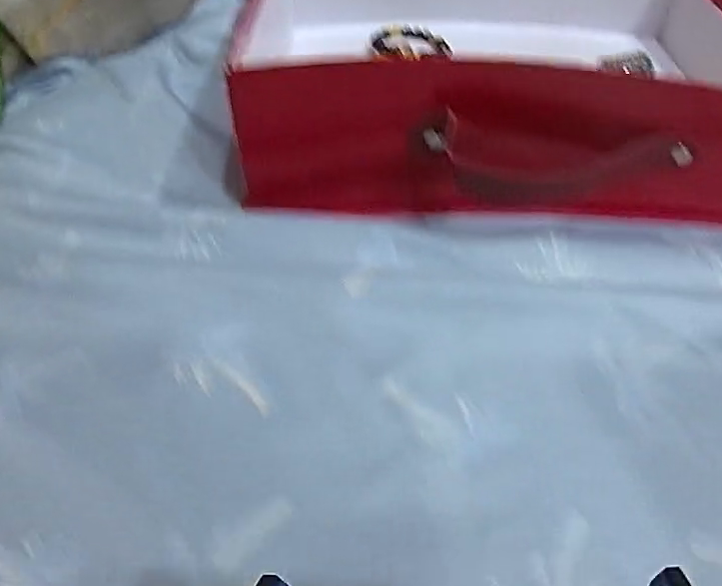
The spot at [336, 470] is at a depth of 21.0 cm.
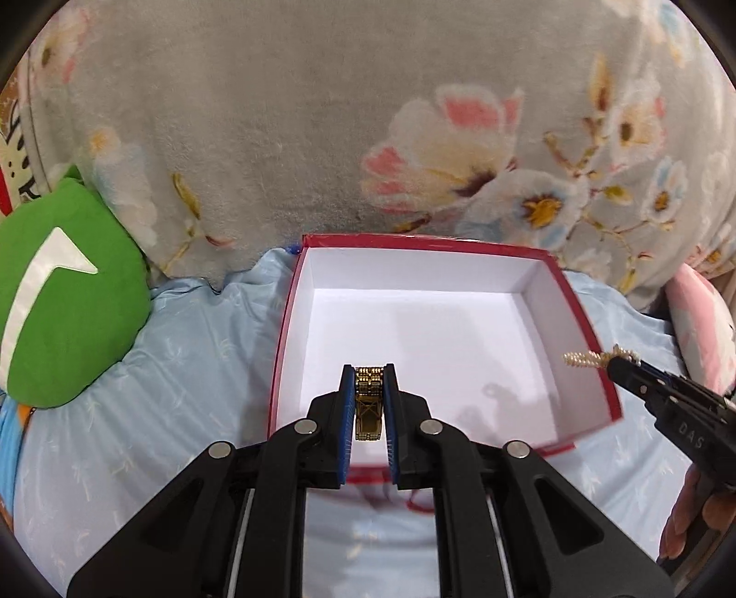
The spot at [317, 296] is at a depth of 37.6 cm.
